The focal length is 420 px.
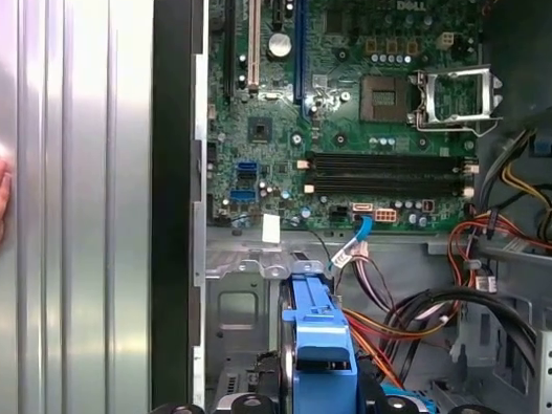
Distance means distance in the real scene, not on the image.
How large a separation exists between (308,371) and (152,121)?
5.60 inches

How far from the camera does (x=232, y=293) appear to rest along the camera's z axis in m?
0.38

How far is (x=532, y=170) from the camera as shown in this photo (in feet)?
1.26

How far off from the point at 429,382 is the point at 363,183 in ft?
0.66

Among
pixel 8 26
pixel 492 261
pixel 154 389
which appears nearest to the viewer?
pixel 154 389

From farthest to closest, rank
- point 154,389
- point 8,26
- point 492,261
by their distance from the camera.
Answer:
1. point 8,26
2. point 492,261
3. point 154,389

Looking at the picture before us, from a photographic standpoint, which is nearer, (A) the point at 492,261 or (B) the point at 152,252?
(B) the point at 152,252

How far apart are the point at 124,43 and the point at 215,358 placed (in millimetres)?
298

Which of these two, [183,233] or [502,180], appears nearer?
[183,233]

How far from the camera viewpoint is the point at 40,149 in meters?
0.38

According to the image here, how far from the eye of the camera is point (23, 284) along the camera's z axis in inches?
14.78

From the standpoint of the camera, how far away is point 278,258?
26.0 centimetres

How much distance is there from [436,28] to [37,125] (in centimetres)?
36.8

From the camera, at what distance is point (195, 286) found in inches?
8.43

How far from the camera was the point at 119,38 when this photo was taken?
0.38m

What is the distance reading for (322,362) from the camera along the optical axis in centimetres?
13.8

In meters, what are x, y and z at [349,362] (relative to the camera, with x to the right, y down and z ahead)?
(0.025, 0.053, 0.138)

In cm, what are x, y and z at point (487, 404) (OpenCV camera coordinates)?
(18.2, 16.9, 34.2)

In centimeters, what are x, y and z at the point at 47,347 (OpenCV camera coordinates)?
(-20.9, 12.9, 37.5)

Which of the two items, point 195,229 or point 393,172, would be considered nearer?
point 195,229

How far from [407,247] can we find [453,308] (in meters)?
0.07

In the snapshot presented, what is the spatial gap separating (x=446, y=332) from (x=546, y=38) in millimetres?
259

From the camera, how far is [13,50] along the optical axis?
0.38 m
